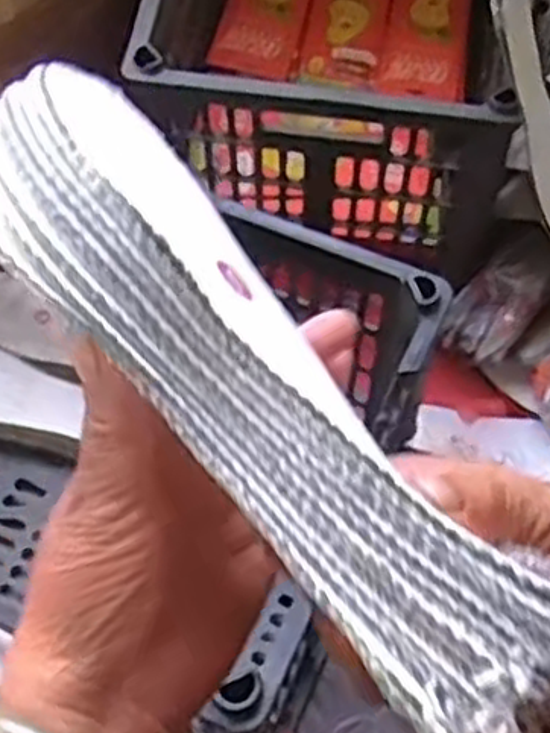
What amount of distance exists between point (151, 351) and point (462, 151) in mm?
684

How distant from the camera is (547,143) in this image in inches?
33.32

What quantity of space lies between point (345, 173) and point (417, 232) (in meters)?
0.116

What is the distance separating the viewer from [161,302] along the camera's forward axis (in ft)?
0.860

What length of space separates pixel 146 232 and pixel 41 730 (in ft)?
0.481

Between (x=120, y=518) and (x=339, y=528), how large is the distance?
0.233 feet

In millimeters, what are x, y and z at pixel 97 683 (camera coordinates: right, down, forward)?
(-52, 93, 293)

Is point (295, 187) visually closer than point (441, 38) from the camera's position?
Yes

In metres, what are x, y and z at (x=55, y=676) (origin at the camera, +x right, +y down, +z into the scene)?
(-0.063, 0.089, 0.290)

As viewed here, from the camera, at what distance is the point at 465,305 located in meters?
0.969

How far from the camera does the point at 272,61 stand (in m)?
1.125

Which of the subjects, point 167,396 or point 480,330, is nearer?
point 167,396

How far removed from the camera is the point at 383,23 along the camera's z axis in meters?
1.170

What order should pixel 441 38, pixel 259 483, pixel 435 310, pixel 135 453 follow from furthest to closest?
pixel 441 38 → pixel 435 310 → pixel 135 453 → pixel 259 483

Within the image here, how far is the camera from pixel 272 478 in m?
0.255

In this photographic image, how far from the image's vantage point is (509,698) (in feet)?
0.741

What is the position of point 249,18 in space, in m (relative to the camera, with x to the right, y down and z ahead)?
(-0.029, -0.403, 1.153)

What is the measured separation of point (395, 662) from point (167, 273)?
0.113 m

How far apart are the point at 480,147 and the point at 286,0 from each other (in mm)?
412

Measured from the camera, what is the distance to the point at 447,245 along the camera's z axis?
102.0 cm

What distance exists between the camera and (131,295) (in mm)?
265

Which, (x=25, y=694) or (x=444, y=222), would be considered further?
(x=444, y=222)

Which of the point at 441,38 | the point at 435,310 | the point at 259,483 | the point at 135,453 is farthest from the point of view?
the point at 441,38
